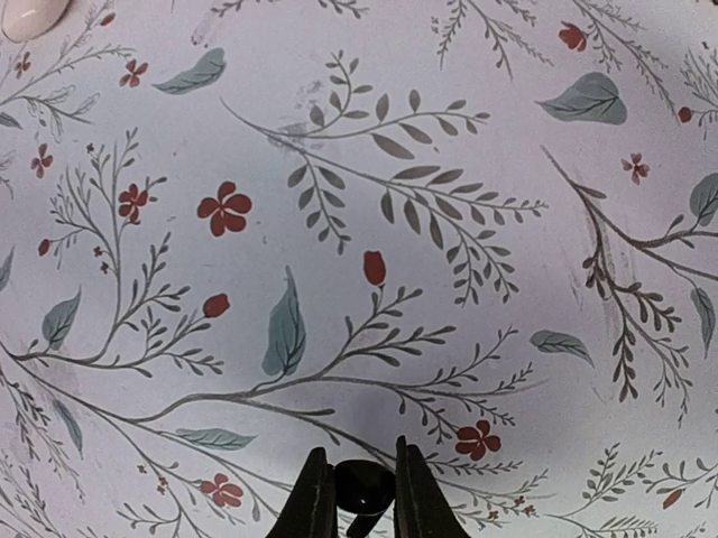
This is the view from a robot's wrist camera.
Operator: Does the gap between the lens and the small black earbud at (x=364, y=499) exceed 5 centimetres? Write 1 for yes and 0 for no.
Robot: 1
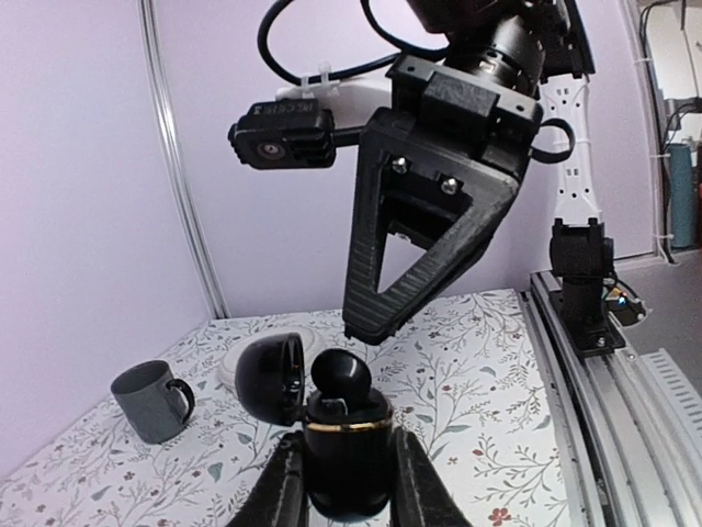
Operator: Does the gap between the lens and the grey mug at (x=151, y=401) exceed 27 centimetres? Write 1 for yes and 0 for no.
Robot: 1
